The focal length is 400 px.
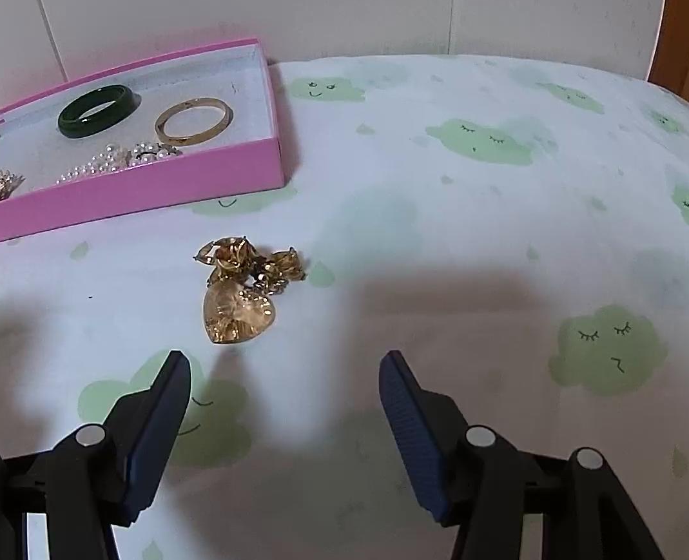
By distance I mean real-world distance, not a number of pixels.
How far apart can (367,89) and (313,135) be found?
0.081 meters

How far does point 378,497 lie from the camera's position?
0.111 m

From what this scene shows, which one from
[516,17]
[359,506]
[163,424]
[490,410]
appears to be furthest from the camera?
[516,17]

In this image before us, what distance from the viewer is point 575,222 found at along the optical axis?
7.51 inches

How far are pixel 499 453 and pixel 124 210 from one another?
20.1 cm

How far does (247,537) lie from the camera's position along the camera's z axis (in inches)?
3.96

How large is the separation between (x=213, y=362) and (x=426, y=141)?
0.180 metres

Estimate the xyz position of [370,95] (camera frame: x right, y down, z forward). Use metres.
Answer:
(0.023, -0.135, 0.271)

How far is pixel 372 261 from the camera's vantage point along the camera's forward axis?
0.560ft

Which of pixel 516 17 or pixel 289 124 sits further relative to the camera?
pixel 516 17

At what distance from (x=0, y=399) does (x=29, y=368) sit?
21 millimetres

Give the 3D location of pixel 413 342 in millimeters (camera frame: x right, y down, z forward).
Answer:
(26, 23, 147)

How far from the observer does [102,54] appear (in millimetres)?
272

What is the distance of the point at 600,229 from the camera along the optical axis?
18.8cm

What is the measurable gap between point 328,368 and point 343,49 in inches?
12.42

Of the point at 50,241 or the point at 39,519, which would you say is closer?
the point at 39,519

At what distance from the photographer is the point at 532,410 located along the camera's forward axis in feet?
0.421

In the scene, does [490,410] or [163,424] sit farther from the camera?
[490,410]

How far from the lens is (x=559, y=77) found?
0.328m

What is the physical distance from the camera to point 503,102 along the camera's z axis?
0.276 m

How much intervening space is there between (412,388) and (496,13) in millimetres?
401

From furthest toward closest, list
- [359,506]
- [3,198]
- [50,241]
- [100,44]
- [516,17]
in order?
[516,17] → [100,44] → [3,198] → [50,241] → [359,506]

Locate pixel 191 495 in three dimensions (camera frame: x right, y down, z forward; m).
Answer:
(-0.046, 0.070, 0.107)
